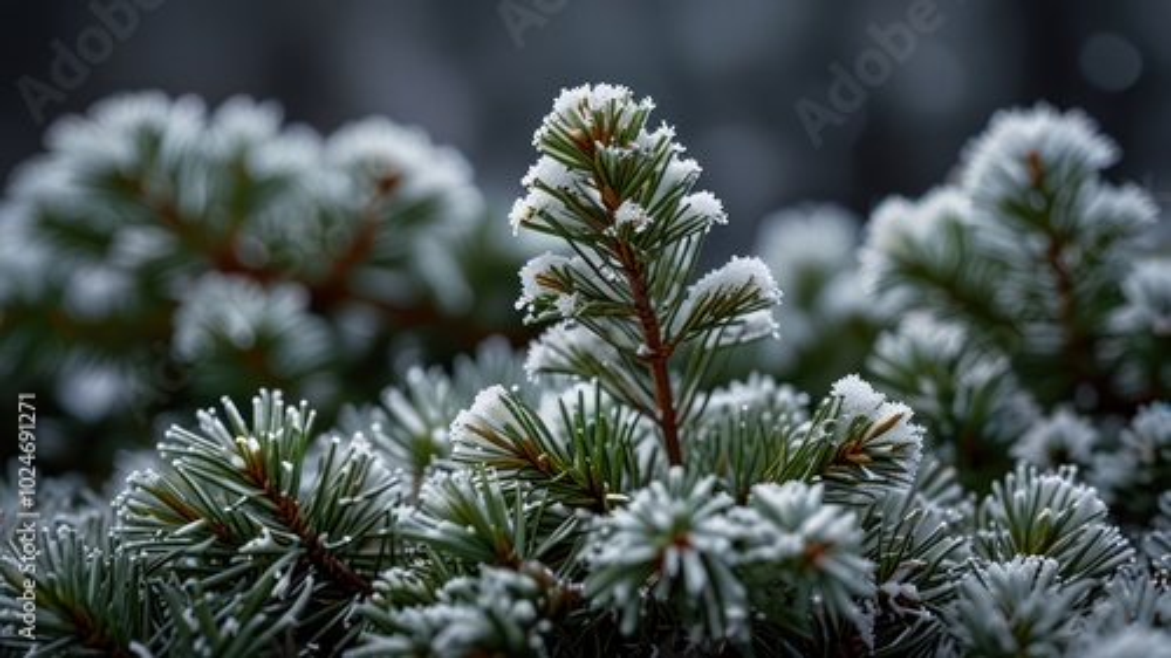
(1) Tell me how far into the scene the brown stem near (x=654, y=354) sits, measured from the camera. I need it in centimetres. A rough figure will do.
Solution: 44 centimetres
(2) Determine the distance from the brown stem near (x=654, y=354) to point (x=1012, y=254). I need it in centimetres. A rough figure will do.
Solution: 20 centimetres
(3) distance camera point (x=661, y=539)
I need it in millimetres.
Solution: 373 millimetres
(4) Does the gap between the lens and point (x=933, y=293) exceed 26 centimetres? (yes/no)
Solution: yes
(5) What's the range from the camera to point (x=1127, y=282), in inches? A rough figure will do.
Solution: 23 inches
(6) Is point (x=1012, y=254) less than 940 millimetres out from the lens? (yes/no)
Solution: yes
